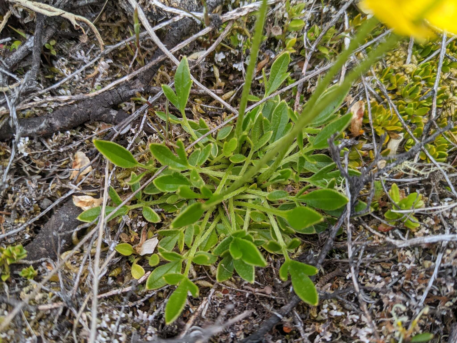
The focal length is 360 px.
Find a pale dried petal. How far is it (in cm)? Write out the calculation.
Location: (357, 117)
Opposite edges: (354, 136), (360, 100)
Size in the image = √((360 - 354)² + (136 - 100)²) = 36 px
True size ≈ 1.3 cm
Depth = focal length × true size / size in the image = 360 × 1.3 / 36 = 13.0 cm
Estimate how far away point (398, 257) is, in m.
0.109
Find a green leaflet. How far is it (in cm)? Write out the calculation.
Location: (183, 83)
Opposite edges: (182, 112), (184, 56)
Size in the image = √((184 - 182)² + (112 - 56)²) = 56 px
True size ≈ 1.8 cm
Depth = focal length × true size / size in the image = 360 × 1.8 / 56 = 11.6 cm
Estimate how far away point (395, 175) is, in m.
0.121
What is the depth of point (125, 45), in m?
0.137
